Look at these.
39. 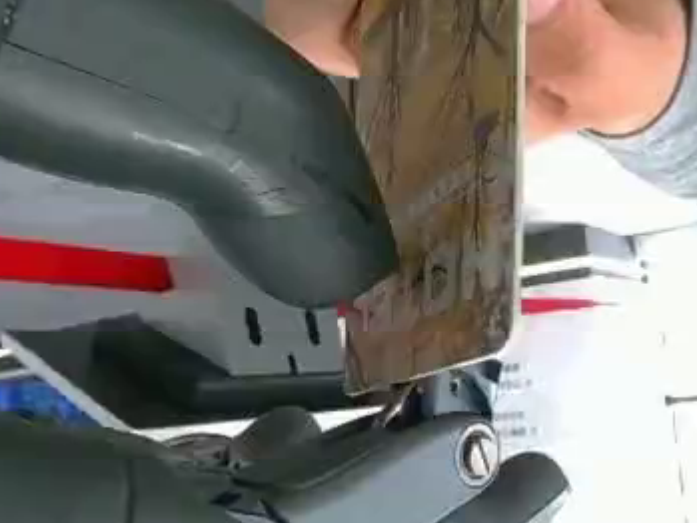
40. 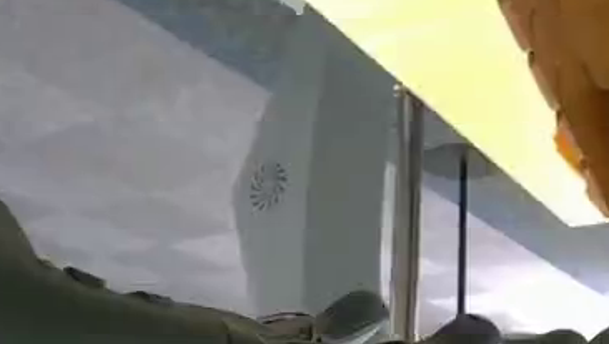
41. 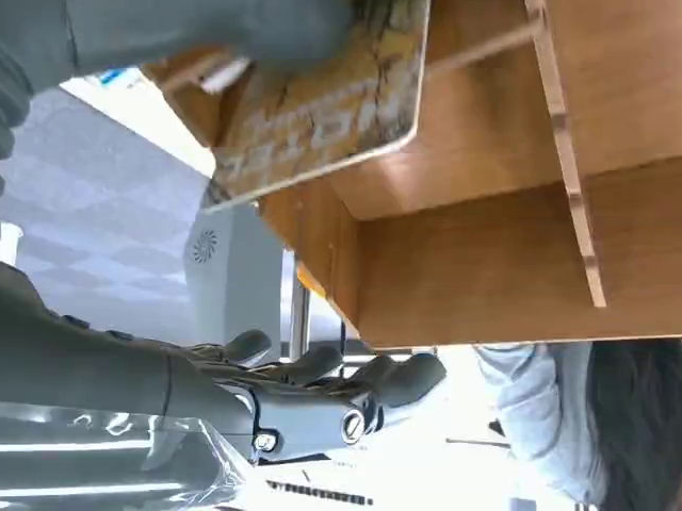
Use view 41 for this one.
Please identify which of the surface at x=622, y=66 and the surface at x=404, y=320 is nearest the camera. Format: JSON {"result": "surface at x=622, y=66"}
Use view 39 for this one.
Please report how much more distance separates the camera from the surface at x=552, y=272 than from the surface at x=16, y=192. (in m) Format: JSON {"result_m": 1.5}
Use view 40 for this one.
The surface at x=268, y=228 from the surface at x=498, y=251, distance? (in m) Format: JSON {"result_m": 2.2}
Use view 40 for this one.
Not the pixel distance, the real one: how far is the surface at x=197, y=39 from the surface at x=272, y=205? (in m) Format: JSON {"result_m": 0.7}
